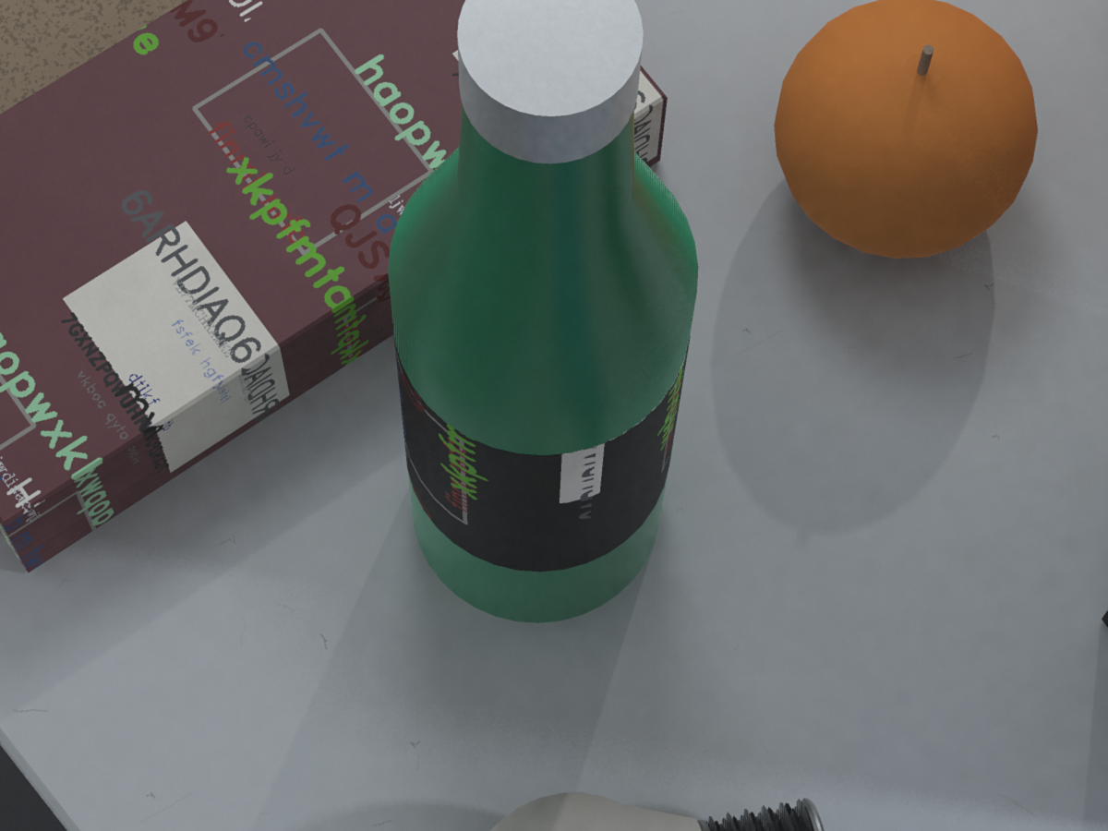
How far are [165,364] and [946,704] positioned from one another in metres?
0.199

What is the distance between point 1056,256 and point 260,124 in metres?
0.200

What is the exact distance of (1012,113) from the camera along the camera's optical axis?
640 millimetres

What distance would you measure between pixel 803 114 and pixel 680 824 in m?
0.171

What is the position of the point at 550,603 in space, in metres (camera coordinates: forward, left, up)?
(0.632, 0.001, -0.043)

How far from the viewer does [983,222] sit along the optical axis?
651mm

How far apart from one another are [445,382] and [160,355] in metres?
0.131

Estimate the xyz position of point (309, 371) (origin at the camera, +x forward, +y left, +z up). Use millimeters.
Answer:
(656, 59, 11)

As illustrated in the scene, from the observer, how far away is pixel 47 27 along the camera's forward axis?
69.6 centimetres

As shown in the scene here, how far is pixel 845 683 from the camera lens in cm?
64.2

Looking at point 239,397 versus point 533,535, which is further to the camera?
point 239,397

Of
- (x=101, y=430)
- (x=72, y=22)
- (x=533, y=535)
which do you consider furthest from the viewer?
(x=72, y=22)

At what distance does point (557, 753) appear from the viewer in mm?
634

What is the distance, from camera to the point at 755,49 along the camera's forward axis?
702 millimetres

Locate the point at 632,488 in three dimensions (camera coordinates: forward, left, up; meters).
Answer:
(0.579, -0.017, -0.016)

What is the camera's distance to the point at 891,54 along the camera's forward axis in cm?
63.7

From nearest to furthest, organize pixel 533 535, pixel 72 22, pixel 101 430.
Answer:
pixel 533 535
pixel 101 430
pixel 72 22

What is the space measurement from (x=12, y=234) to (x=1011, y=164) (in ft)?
0.772

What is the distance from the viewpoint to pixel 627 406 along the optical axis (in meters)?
0.527

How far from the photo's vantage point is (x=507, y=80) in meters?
0.438

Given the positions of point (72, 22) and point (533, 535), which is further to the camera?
point (72, 22)

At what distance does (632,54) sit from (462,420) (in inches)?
4.51
